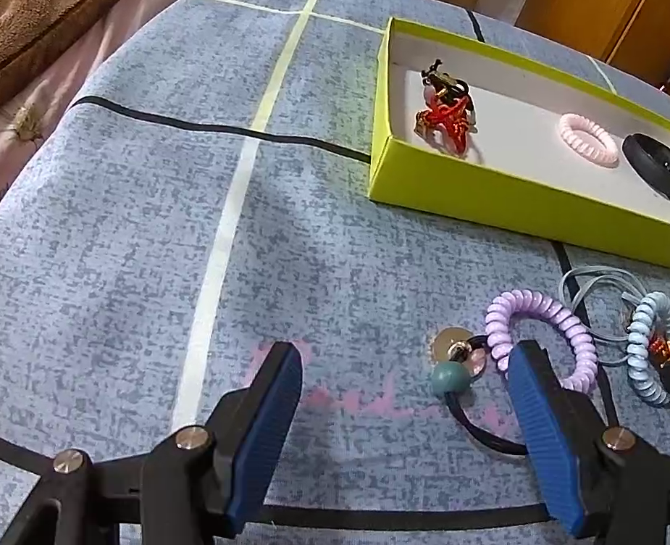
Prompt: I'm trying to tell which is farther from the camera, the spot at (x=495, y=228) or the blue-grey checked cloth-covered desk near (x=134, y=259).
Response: the spot at (x=495, y=228)

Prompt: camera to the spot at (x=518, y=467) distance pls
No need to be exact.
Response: 5 in

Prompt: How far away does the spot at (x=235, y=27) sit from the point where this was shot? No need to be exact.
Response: 11 in

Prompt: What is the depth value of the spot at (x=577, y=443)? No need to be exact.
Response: 3 in

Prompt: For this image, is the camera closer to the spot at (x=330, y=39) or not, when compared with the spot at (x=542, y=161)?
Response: no

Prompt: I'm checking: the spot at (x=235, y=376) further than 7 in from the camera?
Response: no

